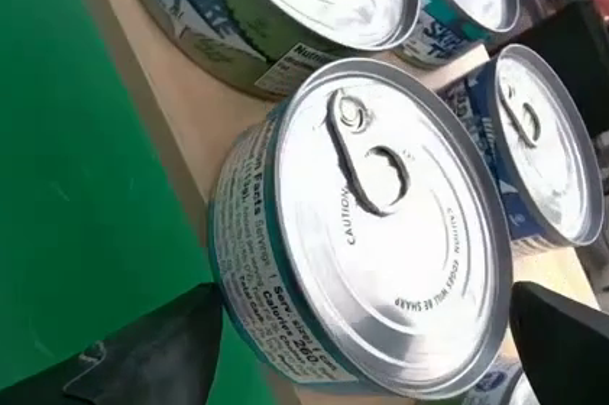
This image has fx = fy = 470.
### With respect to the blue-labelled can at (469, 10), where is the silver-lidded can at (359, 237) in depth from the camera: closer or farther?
closer

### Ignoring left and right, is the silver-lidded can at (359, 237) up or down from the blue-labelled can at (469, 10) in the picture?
down

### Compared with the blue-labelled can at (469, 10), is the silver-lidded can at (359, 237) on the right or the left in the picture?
left

